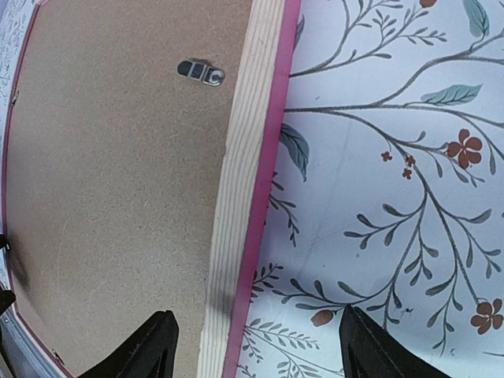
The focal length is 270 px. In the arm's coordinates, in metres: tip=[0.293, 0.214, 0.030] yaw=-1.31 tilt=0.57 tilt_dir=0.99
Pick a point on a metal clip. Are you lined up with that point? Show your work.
Metal clip: pixel (200, 71)
Going straight down, the gripper lands at: (277, 299)
Gap right in the picture ≈ -0.033 m
Gap up in the picture ≈ 0.108 m
Picture right, in the arm's axes = (cos(yaw), sin(yaw)) = (cos(-1.31), sin(-1.31)) = (0.258, -0.966)
Picture up, in the arm's axes = (-sin(yaw), cos(yaw)) = (0.966, 0.258)
Move = gap right × picture right + gap up × picture up = -0.033 × (0.258, -0.966) + 0.108 × (0.966, 0.258) = (0.096, 0.060) m
Target = tip + move = (0.293, 0.214) + (0.096, 0.060) = (0.389, 0.274) m
Distance to move = √(0.096² + 0.060²) = 0.113 m
Lined up (within 0.02 m)? 0.113 ≥ 0.02, so no
